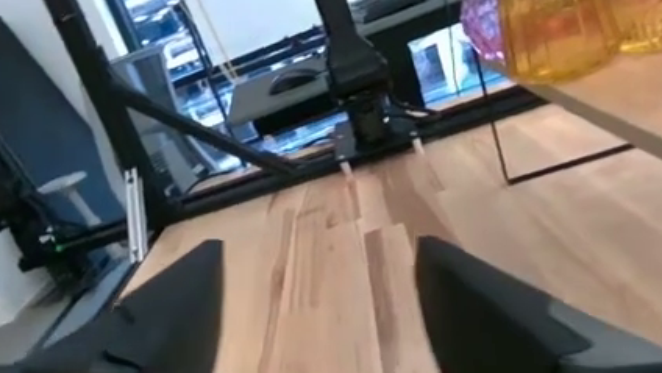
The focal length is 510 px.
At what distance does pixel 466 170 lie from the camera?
2.051ft

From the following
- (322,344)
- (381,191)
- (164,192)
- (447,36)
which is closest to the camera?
(322,344)

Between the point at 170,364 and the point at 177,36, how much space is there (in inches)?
141.52

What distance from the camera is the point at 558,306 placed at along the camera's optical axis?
78 millimetres

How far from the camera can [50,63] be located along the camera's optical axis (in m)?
3.140

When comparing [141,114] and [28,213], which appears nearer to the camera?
[141,114]

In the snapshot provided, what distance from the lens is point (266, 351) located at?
42.7 cm

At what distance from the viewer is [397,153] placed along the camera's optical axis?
754mm

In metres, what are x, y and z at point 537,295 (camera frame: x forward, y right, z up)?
(0.082, 0.031, -0.017)

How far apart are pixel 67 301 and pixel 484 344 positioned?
327.0 centimetres

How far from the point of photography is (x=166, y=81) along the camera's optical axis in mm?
1971

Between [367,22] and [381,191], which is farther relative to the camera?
[367,22]

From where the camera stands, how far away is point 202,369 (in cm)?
8.5

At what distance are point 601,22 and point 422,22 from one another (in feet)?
2.767

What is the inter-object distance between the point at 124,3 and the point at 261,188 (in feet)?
9.996

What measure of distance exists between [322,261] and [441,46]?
2.515 feet

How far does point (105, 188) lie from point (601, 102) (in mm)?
2023

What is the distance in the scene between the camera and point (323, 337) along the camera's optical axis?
1.383 feet

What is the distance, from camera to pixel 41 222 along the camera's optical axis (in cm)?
82.9

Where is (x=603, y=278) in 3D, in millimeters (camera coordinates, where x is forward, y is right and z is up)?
(384, 191, -65)

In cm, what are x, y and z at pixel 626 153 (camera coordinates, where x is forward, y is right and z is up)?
(53.9, 29.2, 3.3)

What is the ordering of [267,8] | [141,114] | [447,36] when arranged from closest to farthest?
[141,114] < [447,36] < [267,8]

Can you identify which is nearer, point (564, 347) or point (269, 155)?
point (564, 347)
